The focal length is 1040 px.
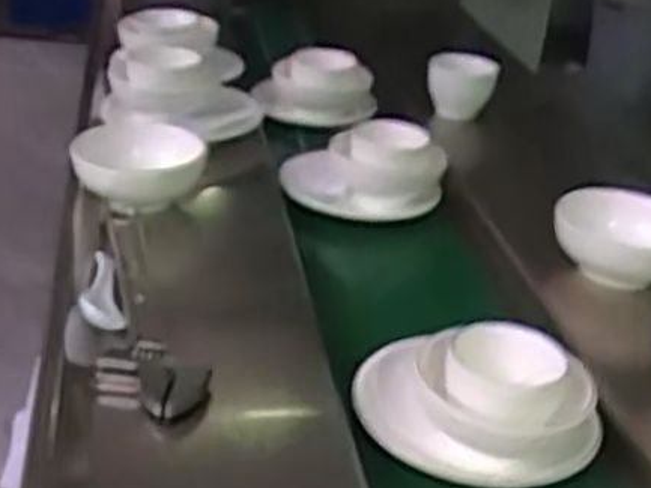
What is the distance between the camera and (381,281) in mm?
1096

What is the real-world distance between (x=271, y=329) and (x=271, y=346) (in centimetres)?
2.4

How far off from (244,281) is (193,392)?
0.721m

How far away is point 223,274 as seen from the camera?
1375 mm

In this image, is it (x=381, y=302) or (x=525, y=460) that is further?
(x=381, y=302)

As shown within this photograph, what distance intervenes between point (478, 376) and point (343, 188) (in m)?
0.389

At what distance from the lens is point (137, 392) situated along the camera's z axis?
2.209 feet

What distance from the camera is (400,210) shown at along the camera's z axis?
104.6 centimetres

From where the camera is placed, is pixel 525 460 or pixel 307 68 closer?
pixel 525 460

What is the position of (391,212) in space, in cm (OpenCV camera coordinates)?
(6.6, -3.1, 103.9)

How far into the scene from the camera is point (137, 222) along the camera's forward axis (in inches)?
34.75

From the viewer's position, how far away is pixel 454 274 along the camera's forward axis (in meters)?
1.088

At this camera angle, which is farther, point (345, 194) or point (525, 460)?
point (345, 194)

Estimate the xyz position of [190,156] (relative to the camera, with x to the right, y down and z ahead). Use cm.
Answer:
(-12.0, -7.8, 92.1)

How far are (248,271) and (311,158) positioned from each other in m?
0.316

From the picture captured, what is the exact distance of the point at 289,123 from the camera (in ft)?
4.102

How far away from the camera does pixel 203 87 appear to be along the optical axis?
1075 mm

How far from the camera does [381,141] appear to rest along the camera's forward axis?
1.049 metres

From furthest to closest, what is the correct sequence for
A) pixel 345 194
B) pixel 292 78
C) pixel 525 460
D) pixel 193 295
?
pixel 193 295 > pixel 292 78 > pixel 345 194 > pixel 525 460

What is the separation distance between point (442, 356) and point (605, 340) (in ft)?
0.808

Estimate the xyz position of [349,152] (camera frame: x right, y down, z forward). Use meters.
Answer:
(0.024, -0.091, 1.034)

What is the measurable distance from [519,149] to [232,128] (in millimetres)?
404

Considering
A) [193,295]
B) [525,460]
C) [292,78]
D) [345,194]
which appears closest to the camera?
[525,460]
